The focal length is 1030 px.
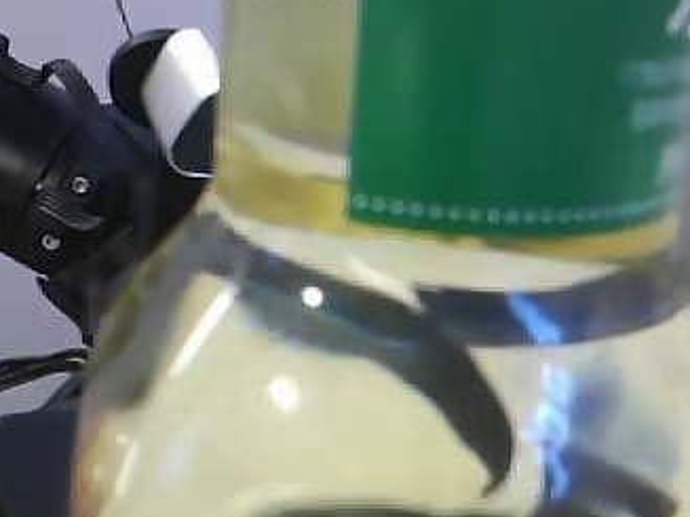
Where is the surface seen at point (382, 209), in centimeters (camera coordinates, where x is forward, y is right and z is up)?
(7.4, 0.3, 0.3)

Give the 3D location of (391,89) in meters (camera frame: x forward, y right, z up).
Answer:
(0.072, 0.003, 0.012)

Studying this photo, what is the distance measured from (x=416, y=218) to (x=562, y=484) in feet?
0.071

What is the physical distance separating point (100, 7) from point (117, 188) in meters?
0.756

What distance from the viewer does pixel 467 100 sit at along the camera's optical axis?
7.1 centimetres

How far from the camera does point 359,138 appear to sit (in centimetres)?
7.4

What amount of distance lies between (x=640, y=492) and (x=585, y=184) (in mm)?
23

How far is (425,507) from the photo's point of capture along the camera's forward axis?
0.237 feet

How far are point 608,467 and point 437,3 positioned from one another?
35 mm

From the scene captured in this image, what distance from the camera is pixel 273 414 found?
7.5cm

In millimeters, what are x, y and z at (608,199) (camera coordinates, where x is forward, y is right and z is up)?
(76, 20, 4)

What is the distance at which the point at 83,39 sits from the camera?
3.603ft

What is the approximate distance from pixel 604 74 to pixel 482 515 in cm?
3.2

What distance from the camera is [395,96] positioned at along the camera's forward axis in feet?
0.236

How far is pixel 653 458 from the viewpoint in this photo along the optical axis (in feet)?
0.250

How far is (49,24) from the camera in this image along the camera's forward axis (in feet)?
3.568

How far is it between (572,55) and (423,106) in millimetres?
11

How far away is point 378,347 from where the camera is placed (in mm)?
74
